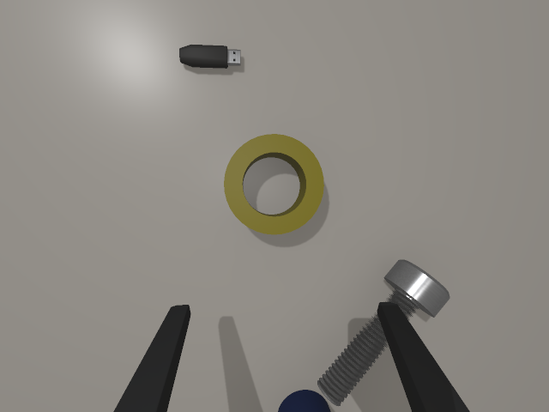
Prompt: Could you work out the distance between the bolt @ 374,336 and the spot at pixel 100,156?
Response: 17.2 centimeters

Prompt: Estimate the real-world distance between the plug @ 209,56 and the spot at pixel 528,39.
Response: 18.9 centimeters

Prompt: How far does the camera sit from the bolt @ 374,336?
Response: 15.6 centimeters

Prompt: what depth is the plug @ 209,56 at
Response: 15.7 centimeters

Prompt: Range to the spot at pixel 528,39?
Response: 18.1 centimeters

Prompt: Is the camera more than 10 centimeters away from the spot at pixel 352,29?
Response: yep

Prompt: Tell me how far into the scene the spot at pixel 304,202 sits, measured from the camera.
Response: 15.2 centimeters

